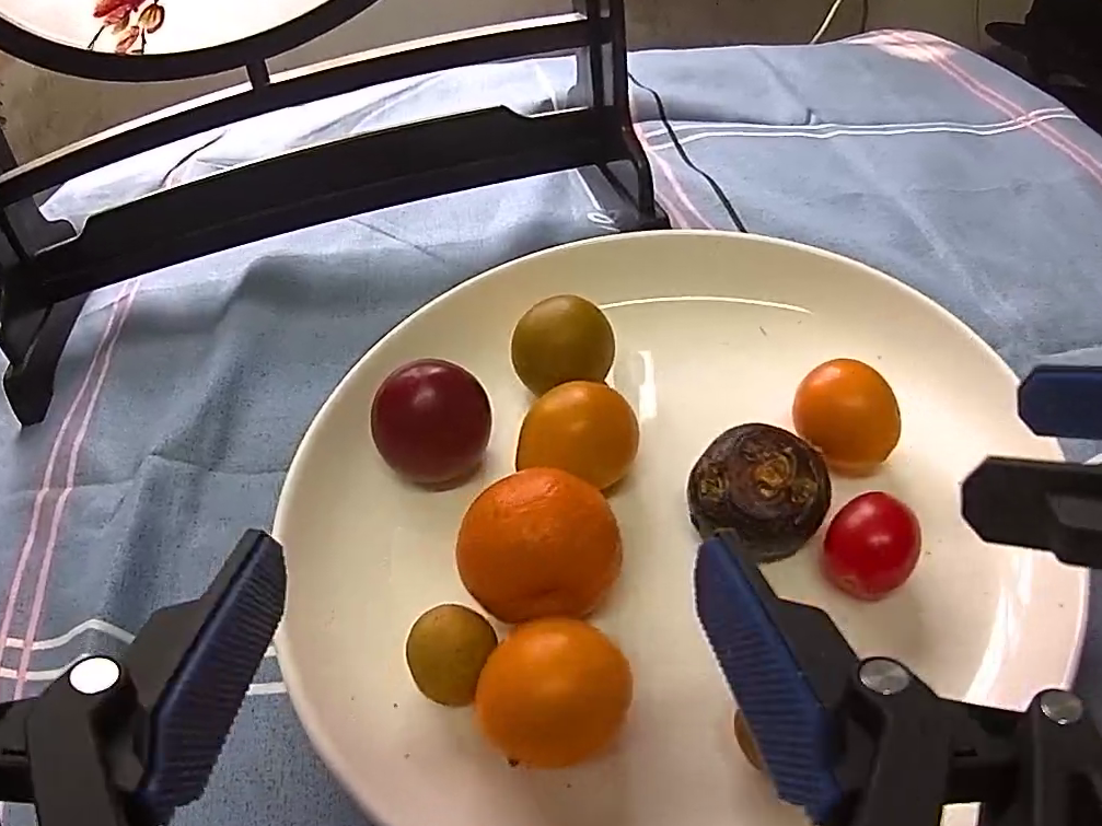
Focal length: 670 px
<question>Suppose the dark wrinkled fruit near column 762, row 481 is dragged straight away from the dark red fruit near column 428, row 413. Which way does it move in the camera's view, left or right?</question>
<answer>Right</answer>
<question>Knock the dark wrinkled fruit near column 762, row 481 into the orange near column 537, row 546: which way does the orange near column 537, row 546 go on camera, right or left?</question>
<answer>Left</answer>
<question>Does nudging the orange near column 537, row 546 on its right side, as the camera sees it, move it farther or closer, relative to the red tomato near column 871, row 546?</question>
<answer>Farther</answer>
